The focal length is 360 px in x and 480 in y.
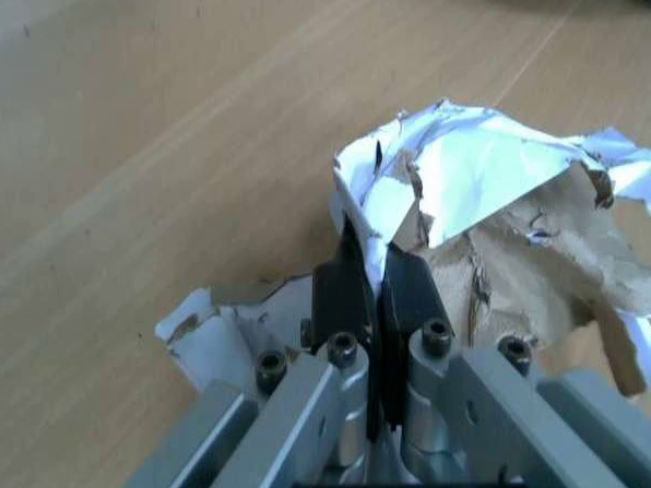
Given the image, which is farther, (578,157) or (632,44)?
(632,44)

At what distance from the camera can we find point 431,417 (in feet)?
0.296

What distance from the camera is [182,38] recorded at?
0.279 meters

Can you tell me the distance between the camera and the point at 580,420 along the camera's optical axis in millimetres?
71

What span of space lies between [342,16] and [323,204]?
0.467 feet

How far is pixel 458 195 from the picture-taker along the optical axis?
13.2cm

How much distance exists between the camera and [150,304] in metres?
0.203

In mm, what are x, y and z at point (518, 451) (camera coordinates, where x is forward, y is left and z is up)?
(63, -35, -28)

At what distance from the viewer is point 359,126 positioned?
0.259 metres

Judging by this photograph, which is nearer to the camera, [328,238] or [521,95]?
[328,238]

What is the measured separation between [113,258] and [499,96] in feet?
0.947

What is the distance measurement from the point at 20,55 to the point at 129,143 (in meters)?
0.112

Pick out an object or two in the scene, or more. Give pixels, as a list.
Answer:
- torn paper wad [492, 217]

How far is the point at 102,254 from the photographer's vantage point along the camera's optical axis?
0.693ft

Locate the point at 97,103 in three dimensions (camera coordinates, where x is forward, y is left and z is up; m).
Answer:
(0.251, 0.163, 0.076)

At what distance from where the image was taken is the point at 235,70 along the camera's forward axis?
27.0 cm

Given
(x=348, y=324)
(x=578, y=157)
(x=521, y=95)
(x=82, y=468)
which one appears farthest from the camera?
(x=521, y=95)

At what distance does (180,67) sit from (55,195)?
0.109 metres
